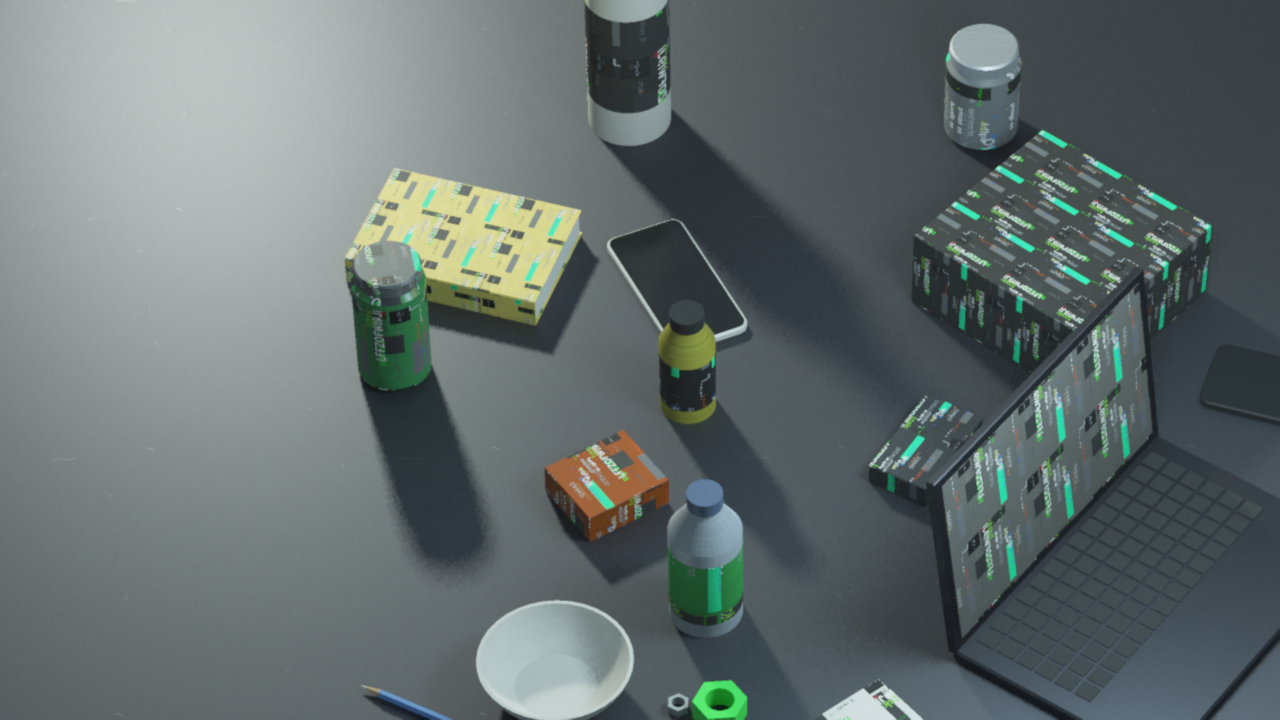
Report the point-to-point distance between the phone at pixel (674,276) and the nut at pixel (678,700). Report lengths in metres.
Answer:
Around 0.49 metres.
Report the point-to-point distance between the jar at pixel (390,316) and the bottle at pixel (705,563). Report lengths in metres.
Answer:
Around 0.39 metres.
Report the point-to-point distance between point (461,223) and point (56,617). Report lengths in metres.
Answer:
Around 0.54 metres.
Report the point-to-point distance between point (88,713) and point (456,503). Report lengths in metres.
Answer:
Around 0.37 metres.
